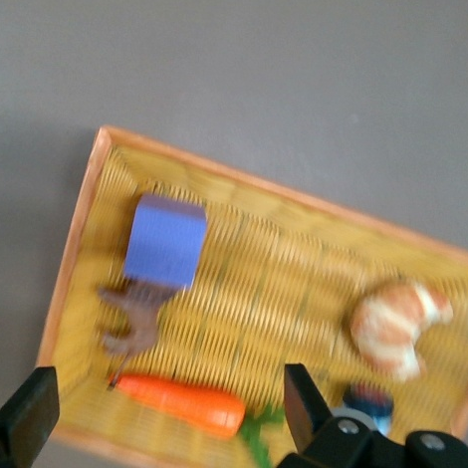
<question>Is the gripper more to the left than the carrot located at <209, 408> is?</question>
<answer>Yes</answer>
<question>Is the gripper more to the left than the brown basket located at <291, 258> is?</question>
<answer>Yes</answer>
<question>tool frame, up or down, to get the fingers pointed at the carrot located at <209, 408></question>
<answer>down</answer>
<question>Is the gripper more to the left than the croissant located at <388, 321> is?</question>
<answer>Yes</answer>
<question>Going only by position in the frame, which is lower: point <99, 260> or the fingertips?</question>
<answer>The fingertips</answer>
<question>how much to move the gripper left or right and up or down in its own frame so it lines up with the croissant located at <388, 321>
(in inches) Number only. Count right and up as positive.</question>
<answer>7.5, -1.9</answer>
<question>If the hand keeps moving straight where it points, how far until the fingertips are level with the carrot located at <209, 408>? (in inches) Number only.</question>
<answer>8.0</answer>
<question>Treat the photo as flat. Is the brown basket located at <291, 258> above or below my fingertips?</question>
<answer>Above</answer>
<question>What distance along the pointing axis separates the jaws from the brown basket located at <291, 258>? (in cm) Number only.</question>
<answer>22.6</answer>
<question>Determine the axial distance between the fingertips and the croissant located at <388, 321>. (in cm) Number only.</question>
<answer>18.8</answer>
